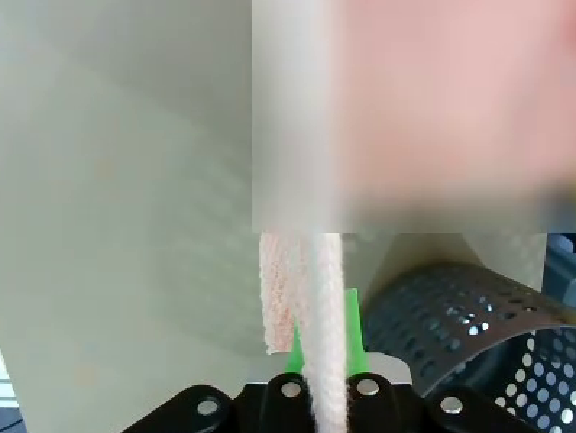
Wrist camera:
So how far away from us is the surface at (x=230, y=271) in this picture in meters? Answer in a sentence.
Answer: Its depth is about 0.494 m.
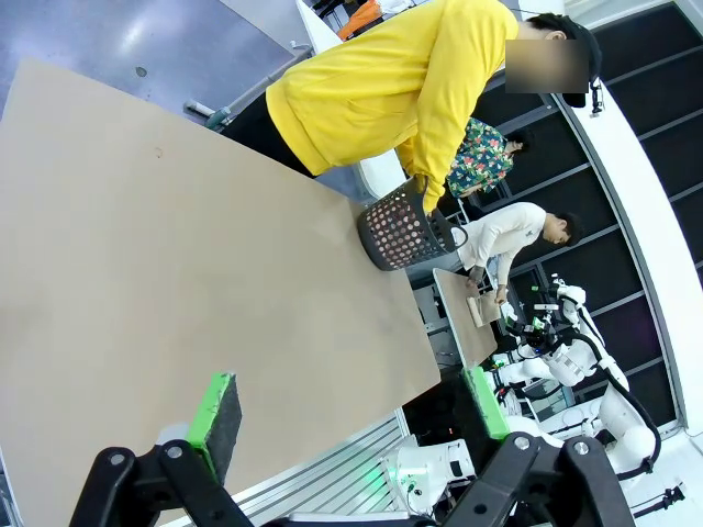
So how far away from us is the surface at (x=143, y=148) in this picture in meters? Answer in a sentence.
Answer: Its depth is about 0.509 m.
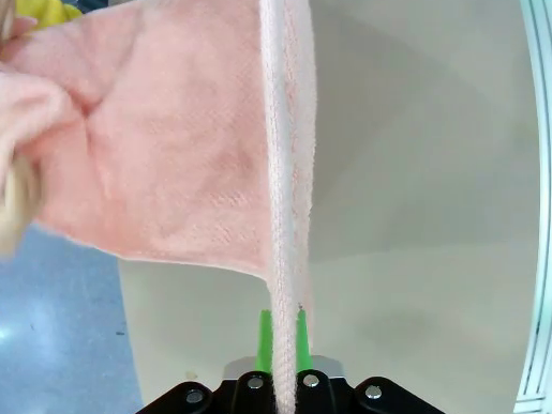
So how far away from us is the surface at (x=531, y=309) in this picture in meters? Answer in a sentence.
Answer: Its depth is about 0.434 m.
